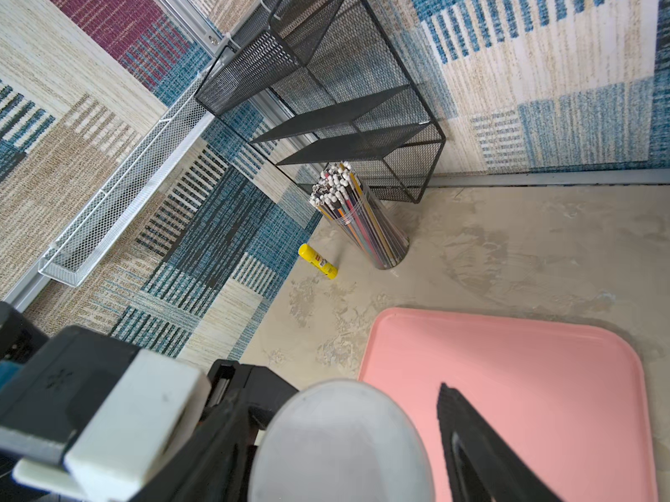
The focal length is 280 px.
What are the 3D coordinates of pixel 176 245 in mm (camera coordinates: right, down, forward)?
(-348, -11, 630)

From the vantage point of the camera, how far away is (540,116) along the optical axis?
1.236 ft

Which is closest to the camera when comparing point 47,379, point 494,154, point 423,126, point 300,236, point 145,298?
point 47,379

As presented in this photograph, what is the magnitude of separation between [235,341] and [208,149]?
44.6 centimetres

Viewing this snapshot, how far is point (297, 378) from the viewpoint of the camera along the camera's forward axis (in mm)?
528

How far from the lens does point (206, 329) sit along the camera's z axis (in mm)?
698

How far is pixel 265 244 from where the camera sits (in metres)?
0.757

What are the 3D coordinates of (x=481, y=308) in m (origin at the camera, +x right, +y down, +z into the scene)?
(0.199, 0.073, 0.377)

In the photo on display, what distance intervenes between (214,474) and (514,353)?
35.3cm

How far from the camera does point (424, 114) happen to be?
1.443 ft

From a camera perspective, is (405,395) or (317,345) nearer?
(405,395)

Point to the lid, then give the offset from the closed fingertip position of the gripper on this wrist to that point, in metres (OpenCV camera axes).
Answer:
(338,443), offset (-0.003, 0.005, -0.010)

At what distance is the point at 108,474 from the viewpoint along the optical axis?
73 millimetres

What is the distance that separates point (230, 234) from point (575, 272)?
2.163 ft

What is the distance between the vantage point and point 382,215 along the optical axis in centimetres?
46.9

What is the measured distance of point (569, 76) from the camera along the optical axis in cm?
32.3

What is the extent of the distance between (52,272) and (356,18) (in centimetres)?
59.2

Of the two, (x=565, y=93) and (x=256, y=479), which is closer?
(x=256, y=479)
